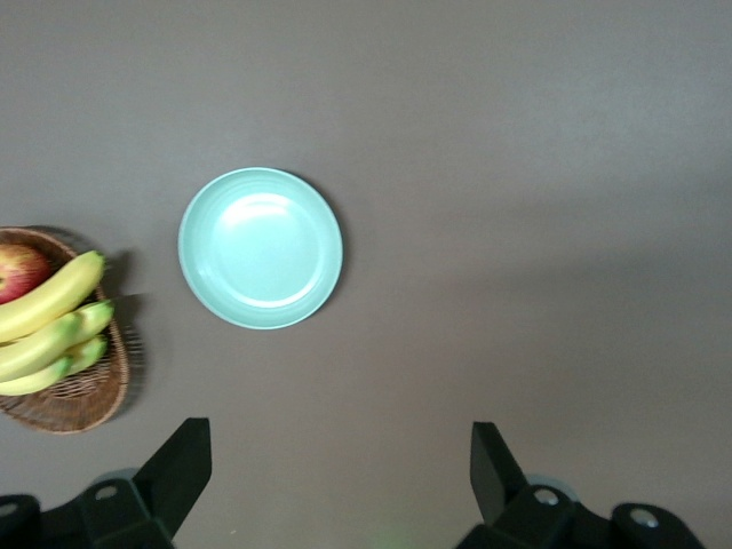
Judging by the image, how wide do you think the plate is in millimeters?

200 mm.

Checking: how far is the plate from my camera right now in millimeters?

557 mm.

